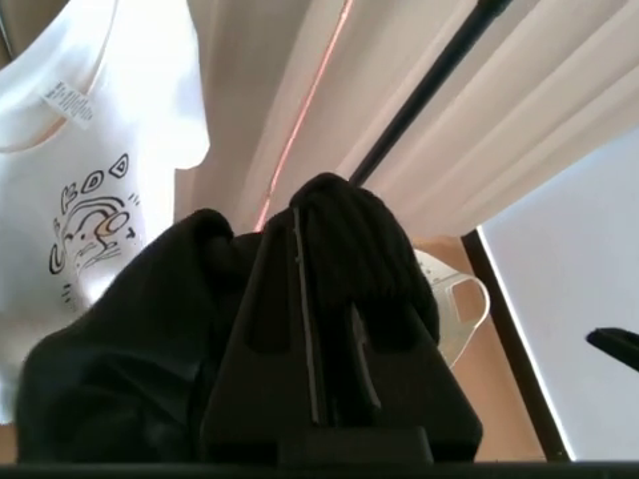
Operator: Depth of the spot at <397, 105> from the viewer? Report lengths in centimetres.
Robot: 87.5 cm.
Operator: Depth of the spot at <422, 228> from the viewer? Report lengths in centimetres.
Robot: 161.5 cm.
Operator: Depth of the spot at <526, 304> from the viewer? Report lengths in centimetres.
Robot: 154.4 cm.
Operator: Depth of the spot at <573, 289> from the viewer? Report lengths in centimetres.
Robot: 138.6 cm.
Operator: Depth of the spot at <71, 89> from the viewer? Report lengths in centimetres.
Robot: 34.0 cm.
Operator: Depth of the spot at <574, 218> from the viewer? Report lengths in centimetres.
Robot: 137.4 cm.
